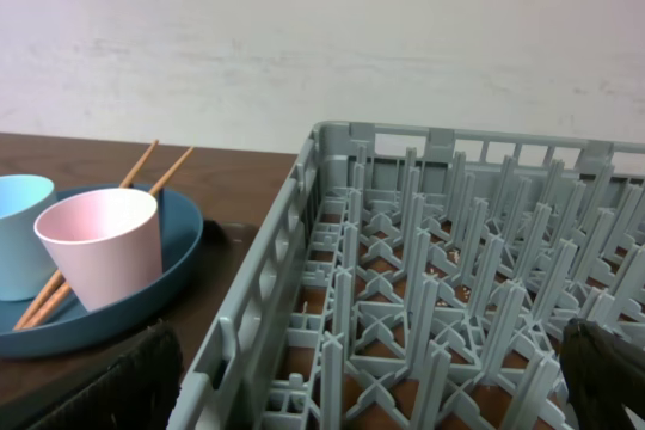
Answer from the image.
As the wrist camera sees it, which direction, right or left, brings the gripper toward contact with the light blue cup at pixel (19, 195)?
=> left
Which side of the gripper, left or right, faces away from the light blue cup at pixel (19, 195) in the camera image?
=> right
Suppose the image were accidentally flipped left-to-right. On which side of centre would the dark blue plate at pixel (74, 329) then be, right or left?
=> right
If this photo were printed and then turned round through a half circle, which side would the dark blue plate at pixel (74, 329) be on, right or left?
=> right
